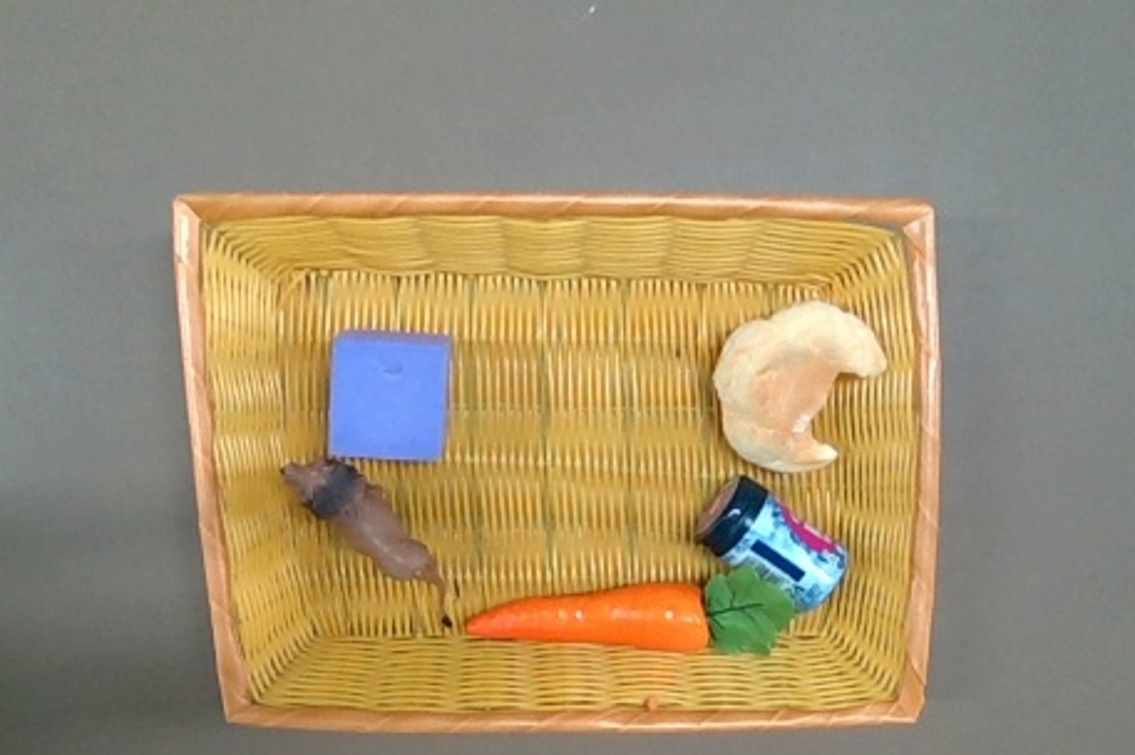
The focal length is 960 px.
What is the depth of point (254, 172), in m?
0.539
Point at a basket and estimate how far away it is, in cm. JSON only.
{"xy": [589, 309], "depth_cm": 54.9}
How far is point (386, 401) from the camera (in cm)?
50.0
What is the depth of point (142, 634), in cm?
58.0
